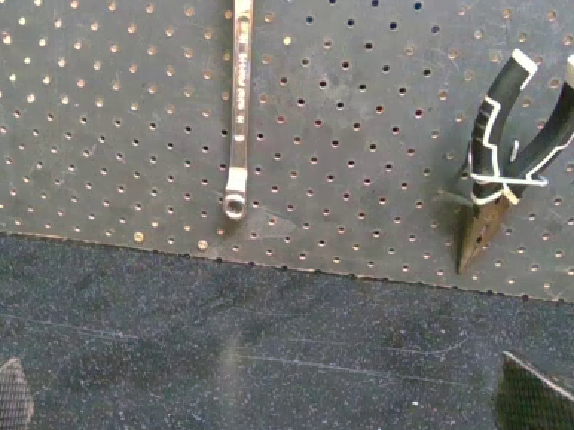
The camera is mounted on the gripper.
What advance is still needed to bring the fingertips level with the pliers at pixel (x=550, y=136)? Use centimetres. 20.3cm
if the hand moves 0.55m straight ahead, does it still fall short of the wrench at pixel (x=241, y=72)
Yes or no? No
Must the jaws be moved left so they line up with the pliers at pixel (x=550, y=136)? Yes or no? No
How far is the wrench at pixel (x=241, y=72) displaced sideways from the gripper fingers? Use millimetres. 21mm left
